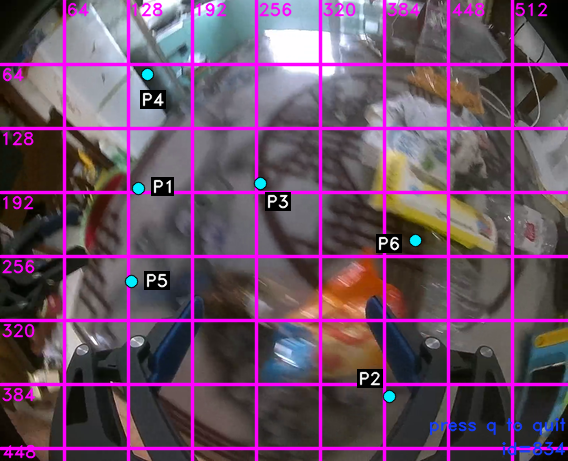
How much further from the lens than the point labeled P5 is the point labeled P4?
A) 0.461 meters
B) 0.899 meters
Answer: B
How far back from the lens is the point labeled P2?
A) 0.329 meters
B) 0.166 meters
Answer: B
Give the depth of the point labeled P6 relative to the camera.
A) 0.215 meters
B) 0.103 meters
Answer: A
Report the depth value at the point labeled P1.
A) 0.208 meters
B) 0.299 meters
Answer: B
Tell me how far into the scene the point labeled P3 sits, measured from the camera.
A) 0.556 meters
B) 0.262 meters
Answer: B
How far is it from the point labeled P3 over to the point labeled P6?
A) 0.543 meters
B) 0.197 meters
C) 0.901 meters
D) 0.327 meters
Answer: B
